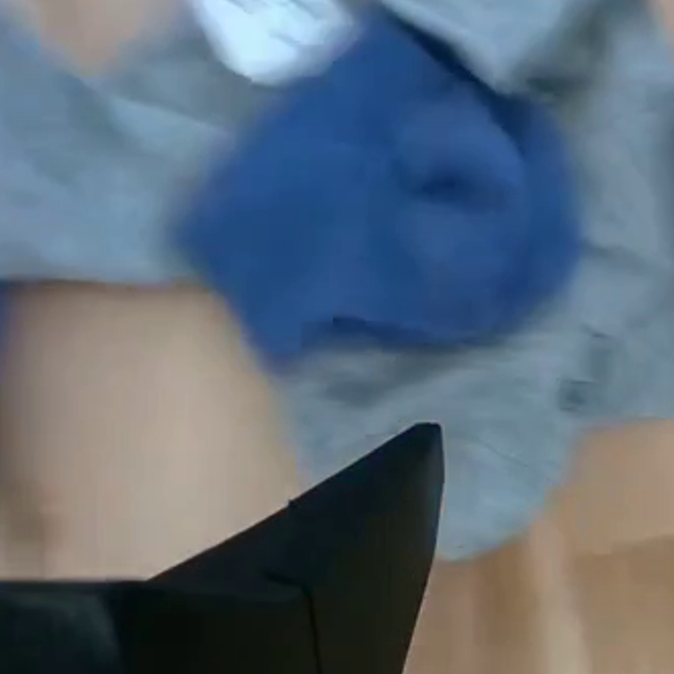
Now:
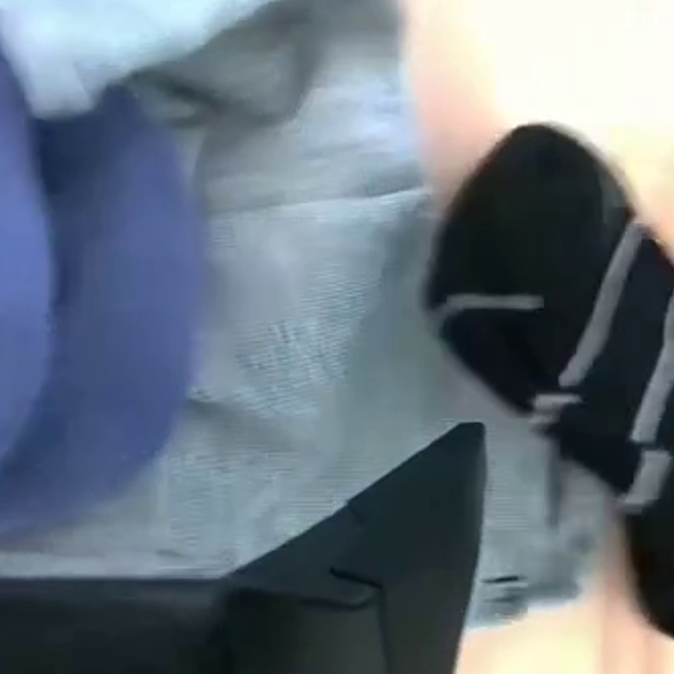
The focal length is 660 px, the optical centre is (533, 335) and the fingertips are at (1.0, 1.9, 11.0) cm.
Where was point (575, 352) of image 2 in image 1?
out of view
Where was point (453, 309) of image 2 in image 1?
out of view
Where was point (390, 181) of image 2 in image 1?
[667, 98]
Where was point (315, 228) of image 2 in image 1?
[631, 134]
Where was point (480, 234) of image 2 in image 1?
out of view
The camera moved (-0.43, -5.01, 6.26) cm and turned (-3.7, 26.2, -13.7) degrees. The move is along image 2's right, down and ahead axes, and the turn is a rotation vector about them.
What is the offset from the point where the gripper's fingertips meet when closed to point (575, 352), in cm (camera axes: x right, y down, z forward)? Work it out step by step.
Match in image 1: out of view, so can't triangulate
Estimated depth ≈ 12.1 cm
Right of the camera = (x − centre x) × depth ÷ focal length = (575 − 533) × 12.1 ÷ 660 = 0.8 cm
Down from the camera = (y − centre y) × depth ÷ focal length = (352 − 335) × 12.1 ÷ 660 = 0.3 cm
Offset = (right, down, depth) − fingertips = (0.8, 0.3, 12.1) − (1.0, 1.9, 11.0) = (-0.2, -1.6, 1.1) cm
If I closed now, would that point be between the fingertips? no
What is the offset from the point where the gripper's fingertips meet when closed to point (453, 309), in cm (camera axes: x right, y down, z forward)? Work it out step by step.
Match in image 1: out of view, so can't triangulate
Estimated depth ≈ 10.6 cm
Right of the camera = (x − centre x) × depth ÷ focal length = (453 − 533) × 10.6 ÷ 660 = -1.3 cm
Down from the camera = (y − centre y) × depth ÷ focal length = (309 − 335) × 10.6 ÷ 660 = -0.4 cm
Offset = (right, down, depth) − fingertips = (-1.3, -0.4, 10.6) − (1.0, 1.9, 11.0) = (-2.3, -2.3, -0.4) cm
If I closed now, would that point be between the fingertips? no
